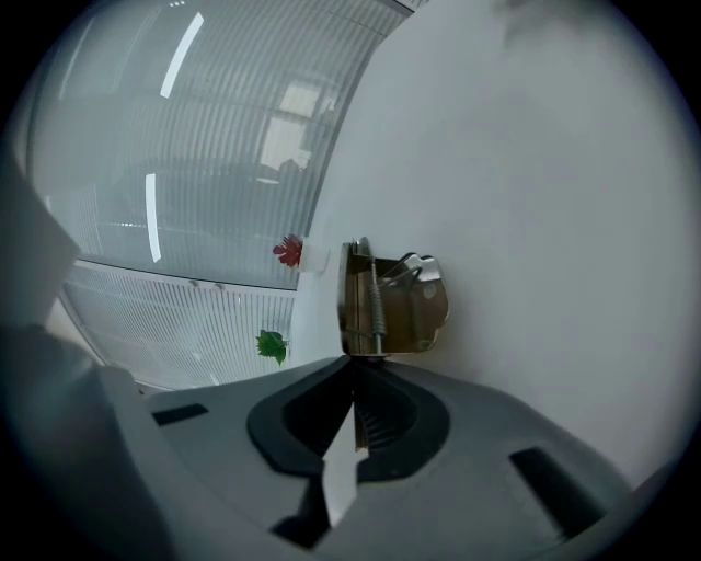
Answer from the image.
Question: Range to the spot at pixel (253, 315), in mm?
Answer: I'd say 612 millimeters.

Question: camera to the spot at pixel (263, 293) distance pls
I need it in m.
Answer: Somewhere near 0.569 meters.

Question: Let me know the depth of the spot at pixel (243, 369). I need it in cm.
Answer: Approximately 82.2 centimeters.

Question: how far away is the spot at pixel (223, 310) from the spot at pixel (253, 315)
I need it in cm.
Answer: Just about 12.2 centimeters.

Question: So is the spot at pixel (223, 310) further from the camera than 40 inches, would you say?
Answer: No

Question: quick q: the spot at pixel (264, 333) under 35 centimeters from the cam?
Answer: No

